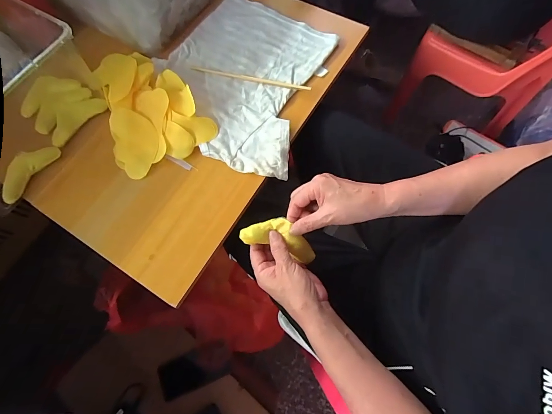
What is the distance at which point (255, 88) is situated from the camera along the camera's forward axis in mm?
512

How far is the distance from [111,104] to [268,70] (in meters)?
0.278

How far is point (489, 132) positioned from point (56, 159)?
106.9 cm

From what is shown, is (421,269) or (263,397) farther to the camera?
(263,397)

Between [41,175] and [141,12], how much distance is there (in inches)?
12.57

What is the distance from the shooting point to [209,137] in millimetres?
478

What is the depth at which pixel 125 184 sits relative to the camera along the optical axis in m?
0.468

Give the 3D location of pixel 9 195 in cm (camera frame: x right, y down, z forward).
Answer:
(-41.9, -1.8, 45.6)

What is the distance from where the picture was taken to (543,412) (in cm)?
16.4

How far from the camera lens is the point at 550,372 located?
0.168 m

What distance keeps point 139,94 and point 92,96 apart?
0.298 feet

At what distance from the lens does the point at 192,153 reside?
0.474 metres

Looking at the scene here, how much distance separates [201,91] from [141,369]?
611 mm

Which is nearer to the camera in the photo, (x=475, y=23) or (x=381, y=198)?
(x=381, y=198)

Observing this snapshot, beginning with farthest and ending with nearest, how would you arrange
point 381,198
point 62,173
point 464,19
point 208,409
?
1. point 464,19
2. point 208,409
3. point 62,173
4. point 381,198

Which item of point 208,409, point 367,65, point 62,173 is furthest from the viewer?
point 367,65

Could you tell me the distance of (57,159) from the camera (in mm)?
478

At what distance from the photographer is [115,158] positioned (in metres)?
0.480

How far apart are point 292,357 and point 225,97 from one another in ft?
2.291

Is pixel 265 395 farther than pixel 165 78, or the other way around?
pixel 265 395

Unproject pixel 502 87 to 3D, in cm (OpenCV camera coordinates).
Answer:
(56.0, -29.5, 71.4)

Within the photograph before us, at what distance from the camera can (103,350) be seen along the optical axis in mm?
664

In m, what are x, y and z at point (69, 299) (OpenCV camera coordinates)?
(-0.529, 0.237, 0.742)
